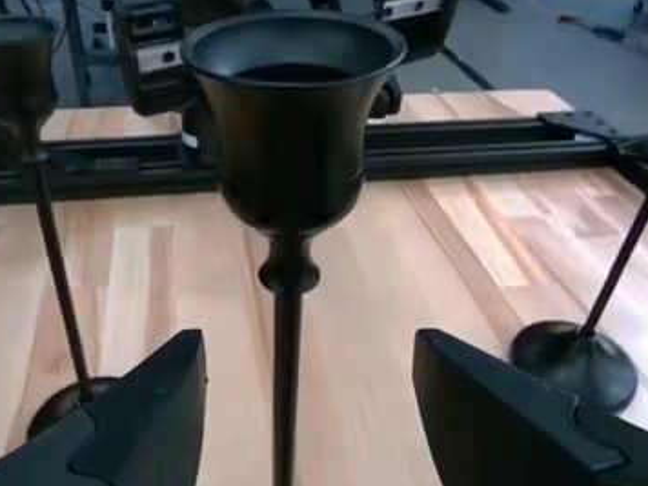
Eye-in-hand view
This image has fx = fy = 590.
distant one of pixel x=392, y=273, pixel x=474, y=46 - Pixel x=474, y=46
distant one of pixel x=82, y=461, pixel x=577, y=168 - Pixel x=577, y=168
distant one of pixel x=102, y=348, pixel x=481, y=86 - Pixel x=481, y=86
pixel x=583, y=104 depth value - 2916 mm
distance between pixel x=481, y=86 and pixel x=102, y=348 - 2936 mm
